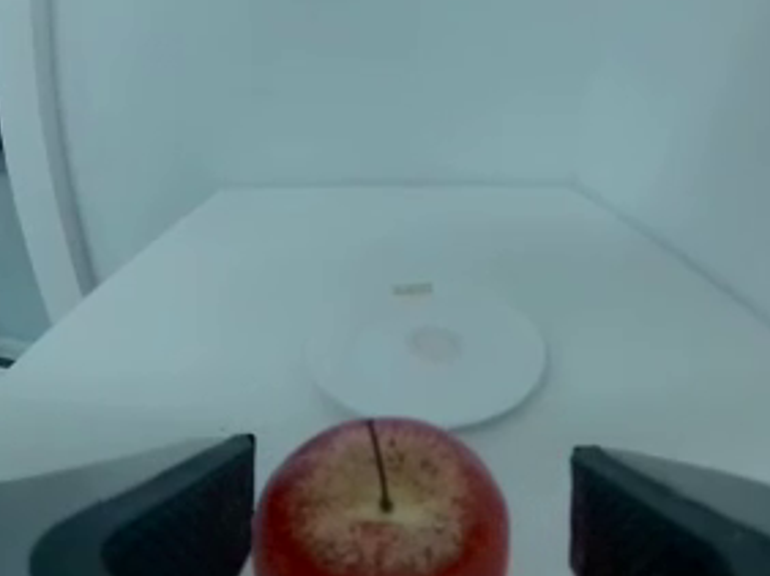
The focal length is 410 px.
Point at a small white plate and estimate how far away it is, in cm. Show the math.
Pixel: (443, 353)
Endpoints: (310, 346), (544, 362)
Apparent size = √((544 − 310)² + (362 − 346)²) = 235 px
Physical size ≈ 16.2 cm
Depth = focal length × physical size ÷ apparent size = 410 × 16.2 ÷ 235 = 28.3 cm
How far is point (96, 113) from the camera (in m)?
0.60
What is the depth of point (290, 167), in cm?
65.5
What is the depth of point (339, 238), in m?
0.46
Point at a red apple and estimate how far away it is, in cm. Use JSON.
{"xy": [383, 520], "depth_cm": 6.2}
